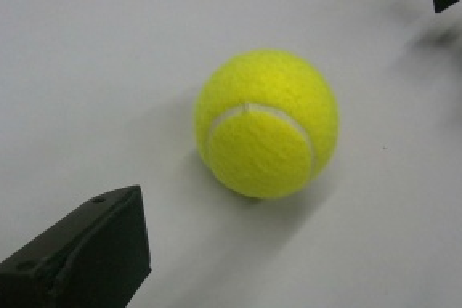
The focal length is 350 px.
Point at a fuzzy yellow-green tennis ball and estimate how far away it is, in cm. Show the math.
Position in the image: (267, 116)
Edge pixels: (266, 50), (266, 198)
Size in pixels = 198 - 50 = 148 px
Physical size ≈ 6.1 cm
Depth = focal length * physical size / size in pixels = 350 * 6.1 / 148 = 14.4 cm
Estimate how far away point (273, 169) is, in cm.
13.9
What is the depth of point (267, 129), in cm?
13.2
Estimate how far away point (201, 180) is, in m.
0.177
